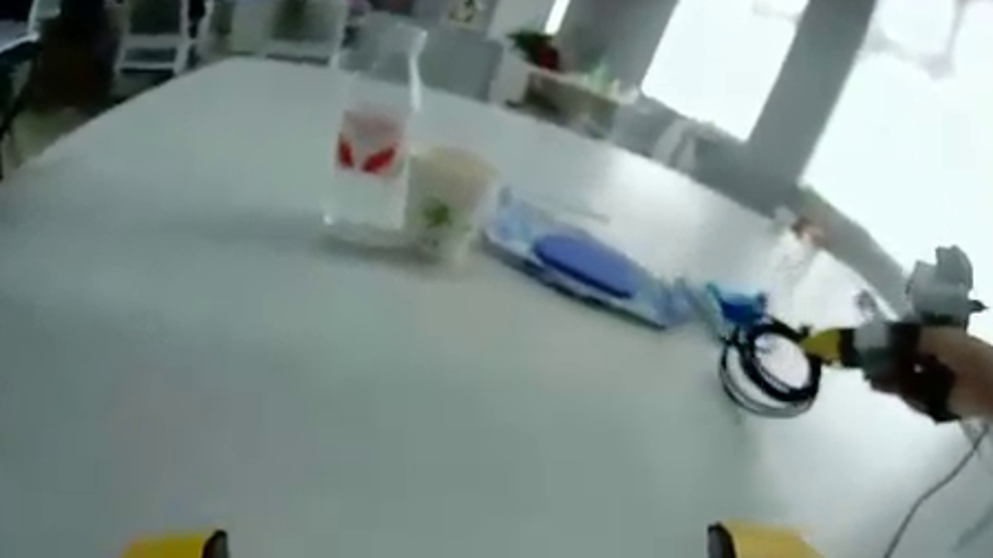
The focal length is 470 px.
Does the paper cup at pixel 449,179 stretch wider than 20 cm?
No
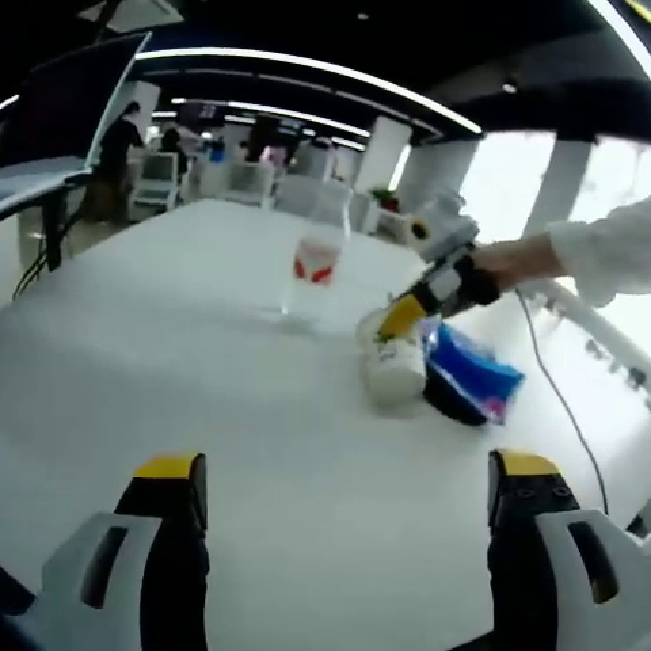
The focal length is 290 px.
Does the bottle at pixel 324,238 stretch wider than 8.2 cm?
No
